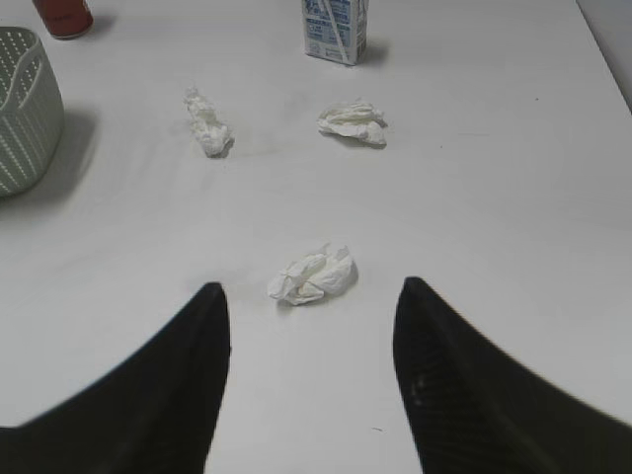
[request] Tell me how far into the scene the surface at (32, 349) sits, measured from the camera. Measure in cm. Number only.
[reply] 36.4
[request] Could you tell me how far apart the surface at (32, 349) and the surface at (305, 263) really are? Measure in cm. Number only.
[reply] 21.4
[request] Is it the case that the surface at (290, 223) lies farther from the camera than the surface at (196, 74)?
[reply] No
